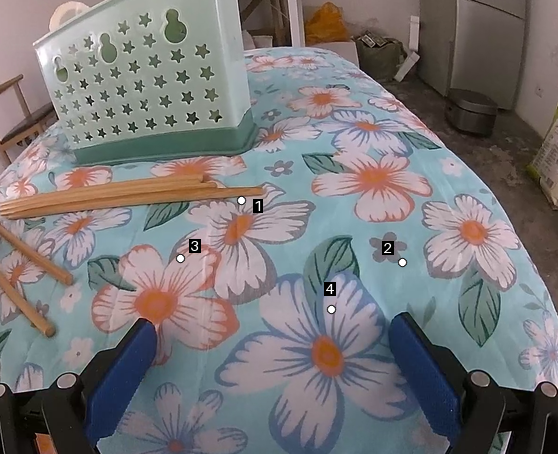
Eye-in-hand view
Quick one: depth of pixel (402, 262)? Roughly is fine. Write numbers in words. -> one hundred twenty-one millimetres
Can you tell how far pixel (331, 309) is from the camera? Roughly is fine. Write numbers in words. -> one hundred seven millimetres
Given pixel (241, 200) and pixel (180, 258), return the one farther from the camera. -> pixel (241, 200)
